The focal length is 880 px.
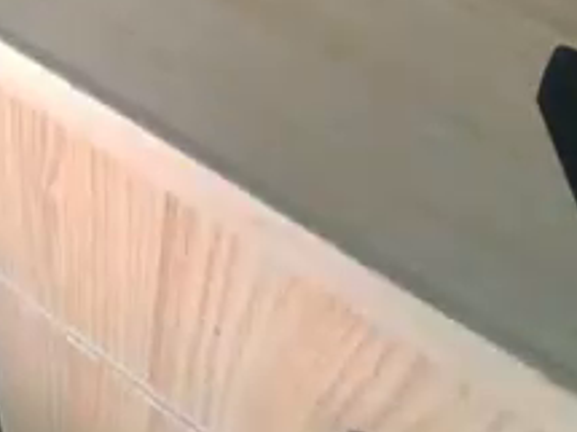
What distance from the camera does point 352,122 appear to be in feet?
0.843

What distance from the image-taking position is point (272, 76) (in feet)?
0.853

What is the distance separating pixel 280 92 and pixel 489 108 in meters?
0.063

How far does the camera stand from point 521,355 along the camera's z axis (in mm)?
230

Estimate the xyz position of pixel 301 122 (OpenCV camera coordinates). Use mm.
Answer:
(3, -27, 253)

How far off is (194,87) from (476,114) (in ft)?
0.274

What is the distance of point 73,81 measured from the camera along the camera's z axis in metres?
0.243

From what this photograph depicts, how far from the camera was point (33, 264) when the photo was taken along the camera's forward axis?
364 mm

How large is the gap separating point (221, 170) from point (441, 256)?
6.1 centimetres

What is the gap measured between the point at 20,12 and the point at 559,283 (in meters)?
0.168

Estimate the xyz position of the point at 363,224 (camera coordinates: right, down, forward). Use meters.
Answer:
(0.019, 0.002, 0.239)

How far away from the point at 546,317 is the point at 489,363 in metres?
0.018

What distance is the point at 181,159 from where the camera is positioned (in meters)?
0.241

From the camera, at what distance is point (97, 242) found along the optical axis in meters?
0.317

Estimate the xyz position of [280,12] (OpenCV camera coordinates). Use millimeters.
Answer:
(-3, -64, 275)

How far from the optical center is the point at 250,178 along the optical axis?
0.239 m

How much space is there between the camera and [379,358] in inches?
10.80

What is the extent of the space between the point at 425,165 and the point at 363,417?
3.76 inches
